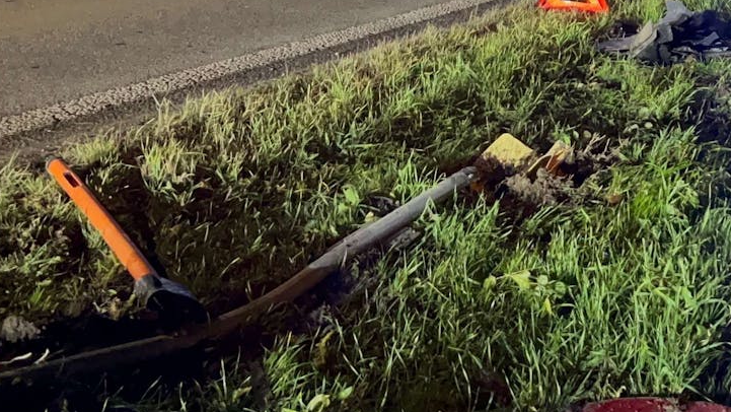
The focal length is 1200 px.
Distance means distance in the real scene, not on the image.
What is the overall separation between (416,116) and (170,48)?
6.31 feet

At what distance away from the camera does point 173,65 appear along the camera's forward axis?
562 centimetres

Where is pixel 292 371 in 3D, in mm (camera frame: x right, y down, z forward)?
(-160, 366, 2693)

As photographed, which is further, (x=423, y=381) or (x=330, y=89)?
(x=330, y=89)

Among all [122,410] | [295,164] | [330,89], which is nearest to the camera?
[122,410]

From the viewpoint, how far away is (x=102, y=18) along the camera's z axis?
660 centimetres

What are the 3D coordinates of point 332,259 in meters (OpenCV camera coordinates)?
(-0.09, 0.14, 3.23)

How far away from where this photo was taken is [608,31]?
6054mm

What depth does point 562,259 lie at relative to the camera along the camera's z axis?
3.22 meters

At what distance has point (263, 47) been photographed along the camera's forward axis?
6069mm

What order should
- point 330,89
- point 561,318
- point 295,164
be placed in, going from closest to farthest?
point 561,318 < point 295,164 < point 330,89

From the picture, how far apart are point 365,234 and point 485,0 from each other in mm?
4533

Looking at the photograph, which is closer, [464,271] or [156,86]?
[464,271]

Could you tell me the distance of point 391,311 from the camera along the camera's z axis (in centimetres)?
305

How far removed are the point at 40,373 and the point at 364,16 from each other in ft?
15.6

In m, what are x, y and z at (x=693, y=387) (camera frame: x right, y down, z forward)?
(0.75, 0.41, 2.74)

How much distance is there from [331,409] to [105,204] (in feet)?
4.23

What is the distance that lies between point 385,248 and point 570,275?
528mm

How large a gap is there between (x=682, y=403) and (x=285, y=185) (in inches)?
62.3

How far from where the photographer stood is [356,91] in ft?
15.5

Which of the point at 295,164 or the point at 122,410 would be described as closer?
the point at 122,410

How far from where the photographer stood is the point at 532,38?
18.5ft

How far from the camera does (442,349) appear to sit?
9.45 ft
